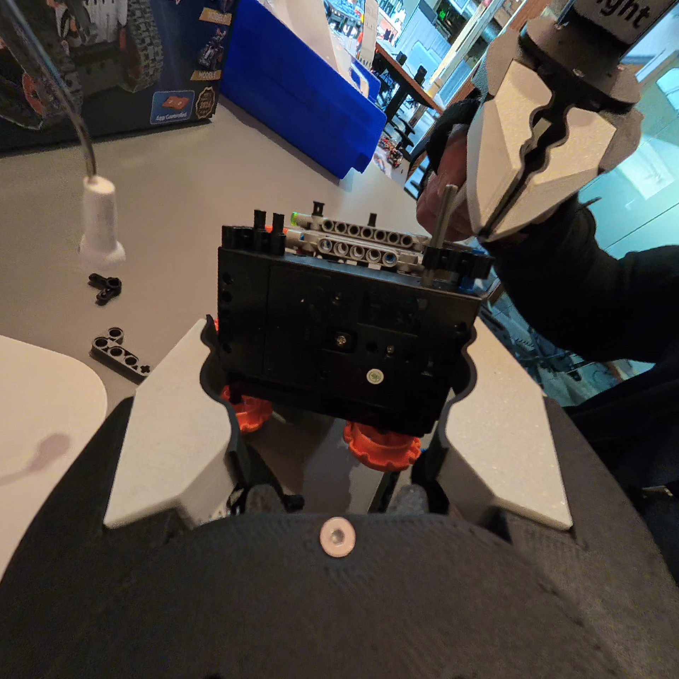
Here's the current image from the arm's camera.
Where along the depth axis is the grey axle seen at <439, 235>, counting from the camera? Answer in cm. Its depth is about 11.0 cm.
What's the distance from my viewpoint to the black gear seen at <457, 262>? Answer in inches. I'd estimate 4.4 in.
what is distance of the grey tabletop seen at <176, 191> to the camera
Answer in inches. Somewhere near 9.3 in.
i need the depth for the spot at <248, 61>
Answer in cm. Somewhere near 33.8 cm.
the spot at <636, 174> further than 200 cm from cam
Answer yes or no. Yes.
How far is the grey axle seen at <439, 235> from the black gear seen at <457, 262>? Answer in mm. I get 13 mm.
